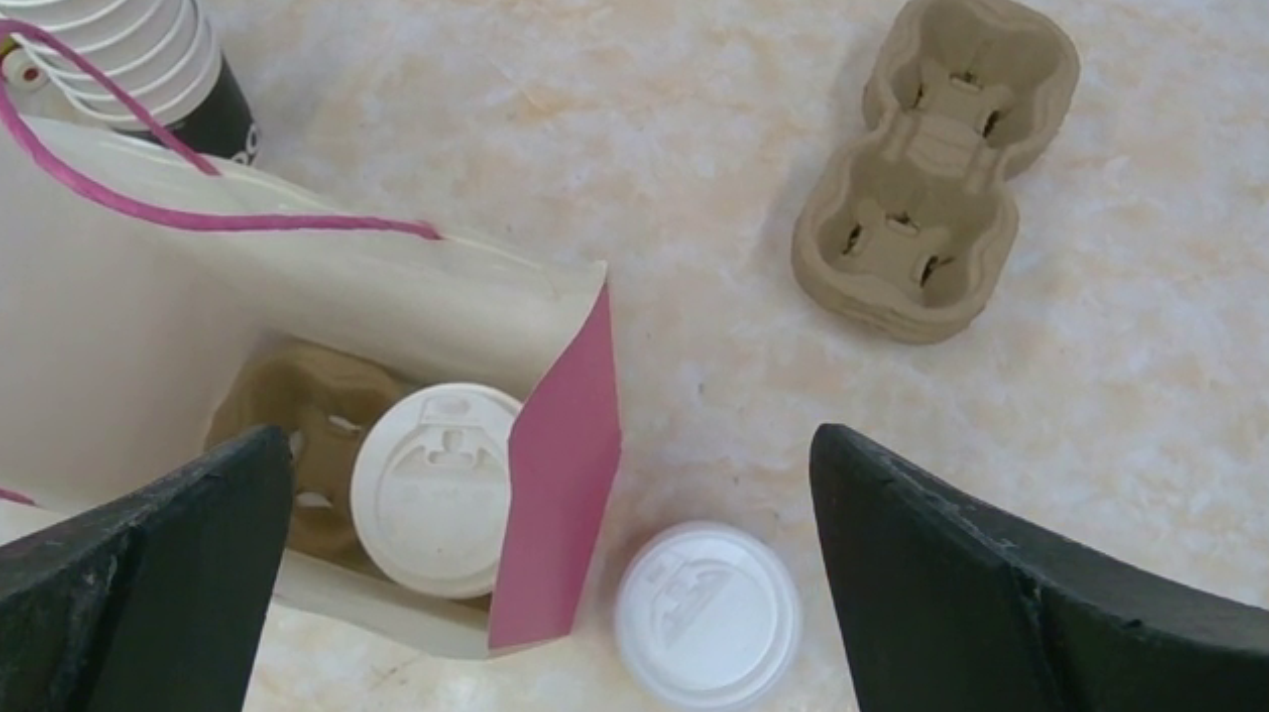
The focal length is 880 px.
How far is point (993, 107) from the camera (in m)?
0.53
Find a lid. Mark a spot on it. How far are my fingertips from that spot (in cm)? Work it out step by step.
Where the fingertips would meet: pixel (550, 439), depth ~ 14.9 cm
Lid: pixel (707, 614), depth ~ 43.8 cm
Forward = object depth - fingertip depth = 43.8 - 14.9 = 28.9 cm
Right of the fingertips ~ 7.1 cm
Down from the fingertips ~ 12.8 cm
Total distance = sqrt(forward**2 + right**2 + down**2) = sqrt(28.9**2 + 7.1**2 + 12.8**2) = 32.4 cm
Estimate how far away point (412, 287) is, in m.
0.33
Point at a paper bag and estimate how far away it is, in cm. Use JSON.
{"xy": [65, 327], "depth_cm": 32.5}
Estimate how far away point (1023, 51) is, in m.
0.51
